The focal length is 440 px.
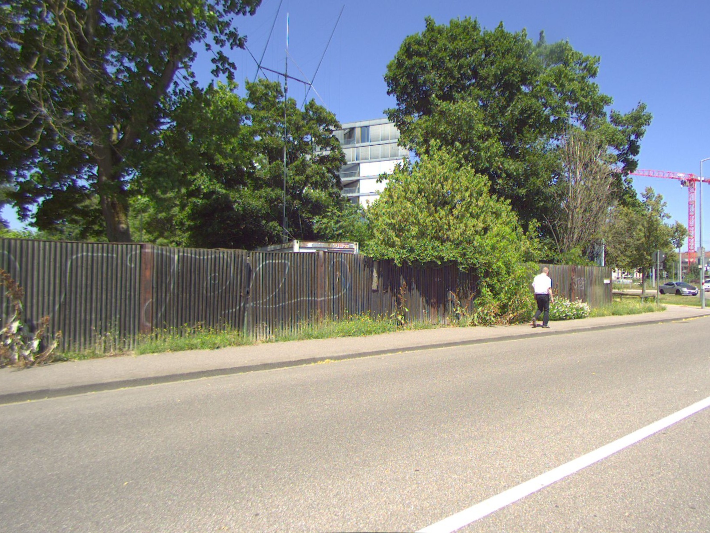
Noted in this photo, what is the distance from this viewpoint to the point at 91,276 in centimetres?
840

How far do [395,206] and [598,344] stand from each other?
11.3 m

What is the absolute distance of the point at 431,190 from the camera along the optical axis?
57.1ft

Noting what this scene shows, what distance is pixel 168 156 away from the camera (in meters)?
15.6

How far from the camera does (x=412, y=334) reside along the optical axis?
422 inches

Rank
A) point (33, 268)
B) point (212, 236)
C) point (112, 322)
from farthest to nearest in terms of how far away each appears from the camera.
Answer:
point (212, 236), point (112, 322), point (33, 268)

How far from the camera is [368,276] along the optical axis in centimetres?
1199

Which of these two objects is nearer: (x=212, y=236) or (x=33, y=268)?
(x=33, y=268)

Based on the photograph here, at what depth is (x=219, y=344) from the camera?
29.9ft

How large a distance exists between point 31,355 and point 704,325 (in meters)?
18.0

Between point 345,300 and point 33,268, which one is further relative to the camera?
point 345,300

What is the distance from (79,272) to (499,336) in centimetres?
943

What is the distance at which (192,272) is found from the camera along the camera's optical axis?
9.32 meters

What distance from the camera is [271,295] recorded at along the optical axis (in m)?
10.4

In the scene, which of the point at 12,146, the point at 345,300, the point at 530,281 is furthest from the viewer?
the point at 12,146

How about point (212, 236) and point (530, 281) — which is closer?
point (530, 281)

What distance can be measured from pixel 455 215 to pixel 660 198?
27.7 meters

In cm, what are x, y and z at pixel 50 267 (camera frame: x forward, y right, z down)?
(808, -544, 1)

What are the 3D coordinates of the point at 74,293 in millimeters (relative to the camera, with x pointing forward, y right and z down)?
(8260, -5137, 478)

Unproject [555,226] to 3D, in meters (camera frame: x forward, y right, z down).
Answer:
(20.44, 9.57, -1.84)

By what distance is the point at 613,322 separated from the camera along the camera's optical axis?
1454cm

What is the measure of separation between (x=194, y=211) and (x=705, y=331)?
28.2 metres

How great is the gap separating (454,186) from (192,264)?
36.5 feet
